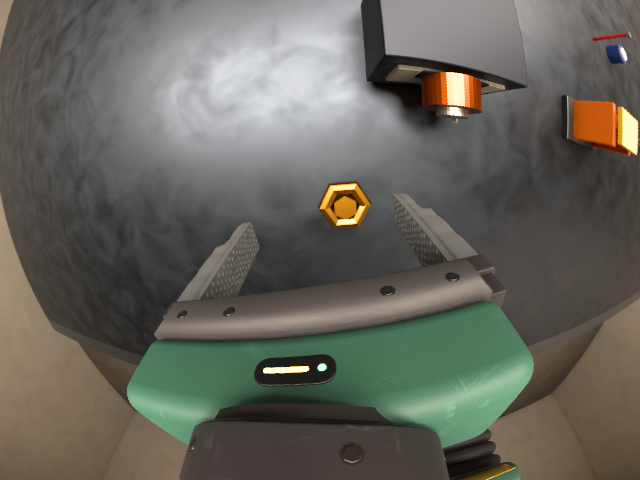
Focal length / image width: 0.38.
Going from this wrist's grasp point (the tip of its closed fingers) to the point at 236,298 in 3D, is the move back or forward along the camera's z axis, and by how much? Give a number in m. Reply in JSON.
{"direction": "back", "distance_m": 0.106}

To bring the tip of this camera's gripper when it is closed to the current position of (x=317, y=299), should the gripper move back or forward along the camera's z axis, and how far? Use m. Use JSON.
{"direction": "back", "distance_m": 0.114}

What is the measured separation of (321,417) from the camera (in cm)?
3.4

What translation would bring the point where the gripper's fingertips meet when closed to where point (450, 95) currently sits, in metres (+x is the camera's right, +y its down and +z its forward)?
(0.101, -0.100, -0.036)

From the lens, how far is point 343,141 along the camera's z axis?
0.802 ft

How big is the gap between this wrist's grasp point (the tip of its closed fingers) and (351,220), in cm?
8.3

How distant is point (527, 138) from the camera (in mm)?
222

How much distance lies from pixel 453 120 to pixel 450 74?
0.05 meters

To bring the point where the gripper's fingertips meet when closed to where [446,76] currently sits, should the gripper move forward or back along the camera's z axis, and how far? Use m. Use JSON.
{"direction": "back", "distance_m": 0.042}

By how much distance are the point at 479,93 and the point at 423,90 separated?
5.0 cm

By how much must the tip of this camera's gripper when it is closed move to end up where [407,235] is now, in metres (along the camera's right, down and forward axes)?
(0.054, 0.011, -0.036)

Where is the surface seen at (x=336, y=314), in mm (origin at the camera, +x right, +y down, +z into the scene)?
(4, 20, 64)

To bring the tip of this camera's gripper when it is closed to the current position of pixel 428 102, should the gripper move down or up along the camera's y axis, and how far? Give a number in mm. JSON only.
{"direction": "up", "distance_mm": 102}

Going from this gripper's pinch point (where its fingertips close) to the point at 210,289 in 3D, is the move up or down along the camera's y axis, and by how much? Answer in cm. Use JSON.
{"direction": "down", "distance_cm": 3.9}

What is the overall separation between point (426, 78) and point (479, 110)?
0.172 ft

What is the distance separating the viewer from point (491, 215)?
27.0 cm

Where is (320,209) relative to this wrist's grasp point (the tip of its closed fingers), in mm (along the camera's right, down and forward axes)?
(-2, -19, 73)

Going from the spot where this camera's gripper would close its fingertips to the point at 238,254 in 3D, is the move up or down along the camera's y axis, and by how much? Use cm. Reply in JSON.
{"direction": "down", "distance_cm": 2.3}

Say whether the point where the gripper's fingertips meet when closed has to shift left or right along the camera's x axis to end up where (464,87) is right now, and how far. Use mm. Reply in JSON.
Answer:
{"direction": "right", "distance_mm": 112}

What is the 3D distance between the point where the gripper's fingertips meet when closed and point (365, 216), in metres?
0.11
